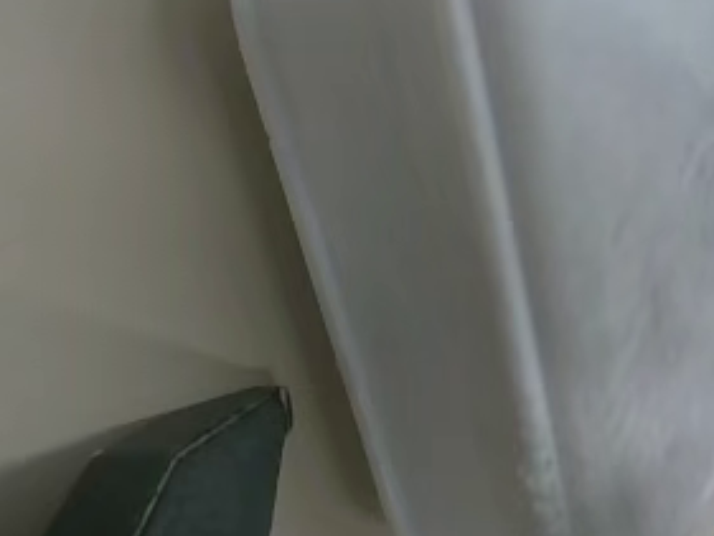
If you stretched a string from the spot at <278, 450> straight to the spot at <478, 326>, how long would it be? 0.024 m
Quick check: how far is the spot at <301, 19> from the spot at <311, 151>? 0.012 m
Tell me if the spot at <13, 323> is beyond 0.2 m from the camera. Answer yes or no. no
